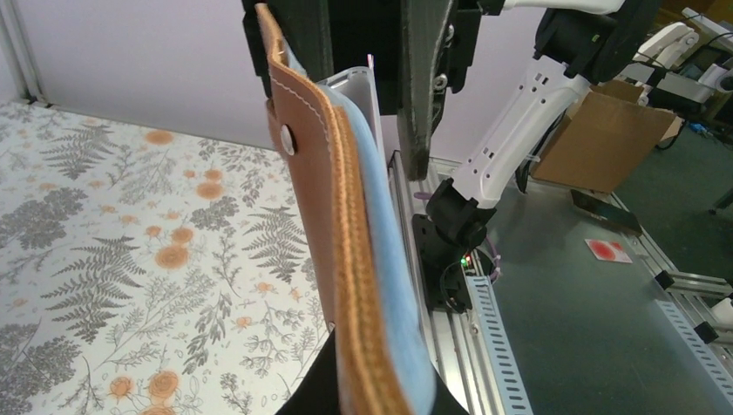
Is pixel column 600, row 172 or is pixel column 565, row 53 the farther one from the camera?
Pixel column 600, row 172

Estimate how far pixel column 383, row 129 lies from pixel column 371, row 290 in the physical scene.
0.764 metres

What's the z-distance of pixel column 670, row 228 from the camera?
2.355 metres

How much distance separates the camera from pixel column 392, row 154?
0.846 metres

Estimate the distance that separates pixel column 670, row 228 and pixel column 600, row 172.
2.002 metres

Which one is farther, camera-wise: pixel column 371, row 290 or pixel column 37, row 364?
Pixel column 37, row 364

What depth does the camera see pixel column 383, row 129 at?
0.808 metres

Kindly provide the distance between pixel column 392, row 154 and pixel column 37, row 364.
0.669 metres

